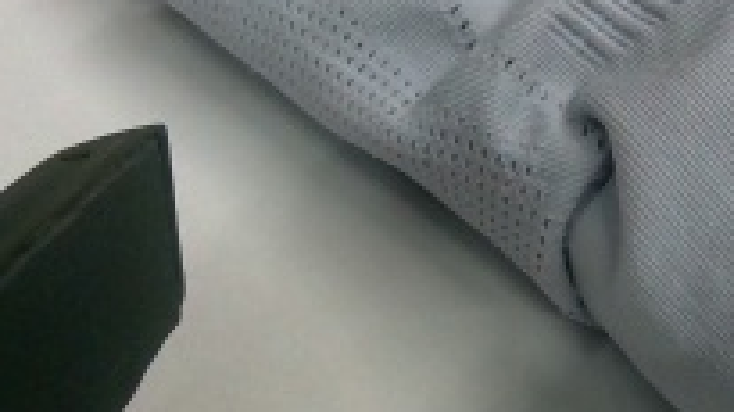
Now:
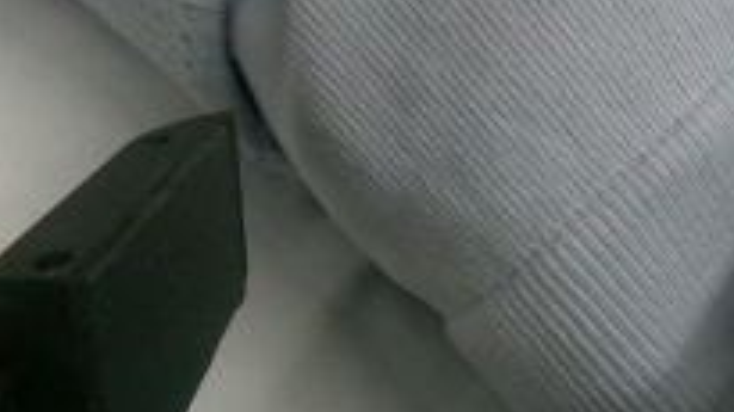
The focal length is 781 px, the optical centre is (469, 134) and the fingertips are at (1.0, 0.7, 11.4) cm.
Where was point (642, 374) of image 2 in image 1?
out of view
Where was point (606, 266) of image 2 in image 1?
out of view
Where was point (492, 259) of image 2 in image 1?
out of view
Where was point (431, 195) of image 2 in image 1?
[721, 358]
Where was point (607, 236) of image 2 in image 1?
out of view
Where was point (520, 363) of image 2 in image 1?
out of view
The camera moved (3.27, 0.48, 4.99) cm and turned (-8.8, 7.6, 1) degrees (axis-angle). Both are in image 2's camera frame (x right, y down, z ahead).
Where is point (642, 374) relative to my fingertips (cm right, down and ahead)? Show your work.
Same point in image 1: out of view, so can't triangulate
Depth by eye ≈ 9.3 cm
Right of the camera = (x - centre x) * depth / focal length = (642 - 469) * 9.3 / 781 = 2.1 cm
Down from the camera = (y - centre y) * depth / focal length = (374 - 134) * 9.3 / 781 = 2.9 cm
From the fingertips = (right, down, depth) - fingertips = (2.1, 2.9, 9.3) - (1.0, 0.7, 11.4) = (1.1, 2.2, -2.1) cm
Would the fingertips close on that exact spot? maybe
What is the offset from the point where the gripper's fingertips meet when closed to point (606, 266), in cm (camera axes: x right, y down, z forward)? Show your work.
Same point in image 1: out of view, so can't triangulate
Depth by eye ≈ 10.5 cm
Right of the camera = (x - centre x) * depth / focal length = (606 - 469) * 10.5 / 781 = 1.8 cm
Down from the camera = (y - centre y) * depth / focal length = (266 - 134) * 10.5 / 781 = 1.8 cm
From the fingertips = (right, down, depth) - fingertips = (1.8, 1.8, 10.5) - (1.0, 0.7, 11.4) = (0.8, 1.1, -0.9) cm
Would the fingertips close on that exact spot? yes
